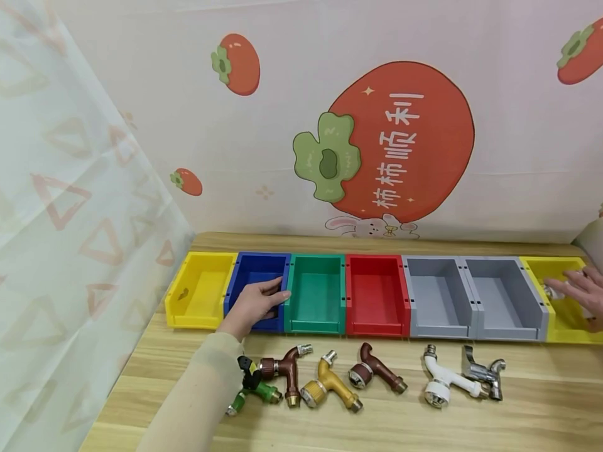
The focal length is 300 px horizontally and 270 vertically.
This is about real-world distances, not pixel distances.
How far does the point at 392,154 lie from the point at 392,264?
0.259 m

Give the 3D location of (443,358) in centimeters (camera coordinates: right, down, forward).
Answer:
(26.3, 27.4, 53.7)

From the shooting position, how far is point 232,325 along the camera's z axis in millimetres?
487

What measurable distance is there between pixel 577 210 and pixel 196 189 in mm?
849

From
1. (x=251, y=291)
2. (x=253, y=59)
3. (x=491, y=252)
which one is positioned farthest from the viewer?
(x=491, y=252)

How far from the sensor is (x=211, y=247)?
0.802 m

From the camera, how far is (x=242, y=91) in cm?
48.2

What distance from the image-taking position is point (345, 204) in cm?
70.3

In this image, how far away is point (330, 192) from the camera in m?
0.663

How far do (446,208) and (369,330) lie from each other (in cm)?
33.6

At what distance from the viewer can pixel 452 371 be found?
0.515 metres

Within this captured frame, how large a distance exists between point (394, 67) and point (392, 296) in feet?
1.625

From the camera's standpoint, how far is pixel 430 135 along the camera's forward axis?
0.521m

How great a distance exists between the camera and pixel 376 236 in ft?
2.520

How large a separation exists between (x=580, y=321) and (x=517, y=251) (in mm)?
188

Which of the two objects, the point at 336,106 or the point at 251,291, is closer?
the point at 336,106

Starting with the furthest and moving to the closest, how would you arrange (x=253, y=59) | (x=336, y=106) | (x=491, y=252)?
(x=491, y=252) > (x=336, y=106) > (x=253, y=59)

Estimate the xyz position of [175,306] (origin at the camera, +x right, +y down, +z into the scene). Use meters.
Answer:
(-0.265, 0.190, 0.635)

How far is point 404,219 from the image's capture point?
0.691 meters

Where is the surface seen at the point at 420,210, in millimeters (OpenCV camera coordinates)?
(271, -38, 659)

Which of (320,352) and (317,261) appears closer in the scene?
(320,352)

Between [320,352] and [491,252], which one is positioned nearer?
[320,352]

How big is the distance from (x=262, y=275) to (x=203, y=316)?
0.163m
